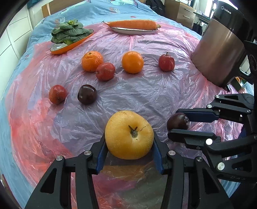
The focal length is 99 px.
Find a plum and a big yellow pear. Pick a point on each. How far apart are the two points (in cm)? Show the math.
Plum: pixel (177, 121), depth ≈ 10.3 cm
Big yellow pear: pixel (128, 135), depth ≈ 8.7 cm
Offset across the image ≈ 5.7 cm
Depth offset = 10.3 - 8.7 = 1.6 cm
Total distance = sqrt(offset across the image^2 + depth offset^2) = sqrt(5.7^2 + 1.6^2) = 5.9 cm
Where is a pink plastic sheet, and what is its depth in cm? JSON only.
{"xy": [144, 93], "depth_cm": 14.6}
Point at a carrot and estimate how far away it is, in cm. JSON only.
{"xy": [133, 24], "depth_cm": 25.8}
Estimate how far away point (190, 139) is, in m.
0.082
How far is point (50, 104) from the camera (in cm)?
12.6
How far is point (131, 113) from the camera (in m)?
0.099
